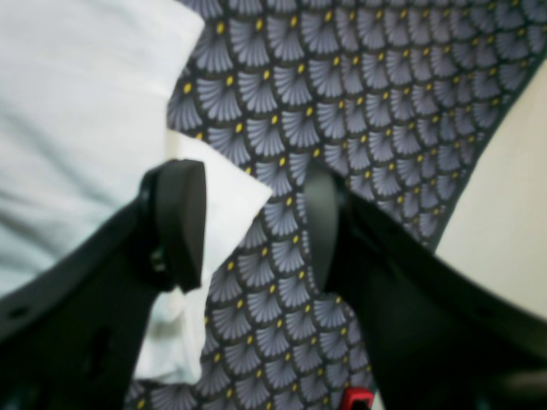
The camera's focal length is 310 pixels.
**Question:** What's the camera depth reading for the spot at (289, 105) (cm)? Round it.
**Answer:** Somewhere near 21cm.

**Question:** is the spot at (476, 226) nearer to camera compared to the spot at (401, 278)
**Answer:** No

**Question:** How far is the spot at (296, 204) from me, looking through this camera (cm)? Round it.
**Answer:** Roughly 23cm.

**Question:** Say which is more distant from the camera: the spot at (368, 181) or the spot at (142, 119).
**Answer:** The spot at (368, 181), it's more distant.

